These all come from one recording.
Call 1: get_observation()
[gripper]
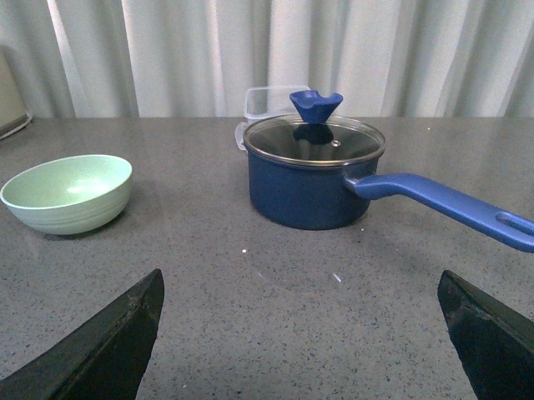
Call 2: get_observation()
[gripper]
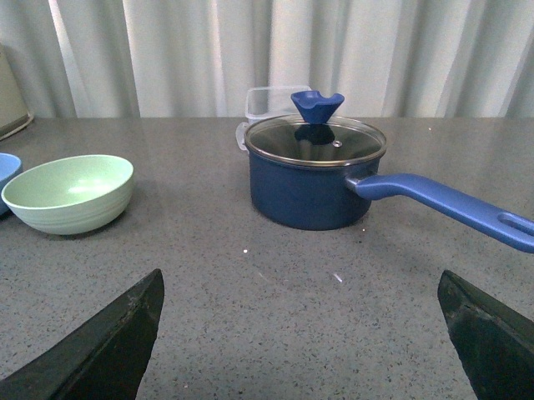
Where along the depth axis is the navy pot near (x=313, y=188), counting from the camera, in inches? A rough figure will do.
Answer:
14
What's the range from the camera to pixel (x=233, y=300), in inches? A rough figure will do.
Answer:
12
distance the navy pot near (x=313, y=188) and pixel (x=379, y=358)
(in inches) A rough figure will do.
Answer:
7
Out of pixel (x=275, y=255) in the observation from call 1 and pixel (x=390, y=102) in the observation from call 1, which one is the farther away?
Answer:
pixel (x=390, y=102) in the observation from call 1
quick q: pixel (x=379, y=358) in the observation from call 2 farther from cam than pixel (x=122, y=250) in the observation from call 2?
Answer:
No
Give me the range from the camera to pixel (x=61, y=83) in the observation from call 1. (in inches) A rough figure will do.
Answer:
29
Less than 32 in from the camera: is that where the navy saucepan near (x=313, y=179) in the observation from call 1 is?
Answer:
Yes
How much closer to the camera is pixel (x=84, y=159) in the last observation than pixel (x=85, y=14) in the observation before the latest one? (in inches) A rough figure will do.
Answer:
9
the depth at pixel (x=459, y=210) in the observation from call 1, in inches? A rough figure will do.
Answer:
10
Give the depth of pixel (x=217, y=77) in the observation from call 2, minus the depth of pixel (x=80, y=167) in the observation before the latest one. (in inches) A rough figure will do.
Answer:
12
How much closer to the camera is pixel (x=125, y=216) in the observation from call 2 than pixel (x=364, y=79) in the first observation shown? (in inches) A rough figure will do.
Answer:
13
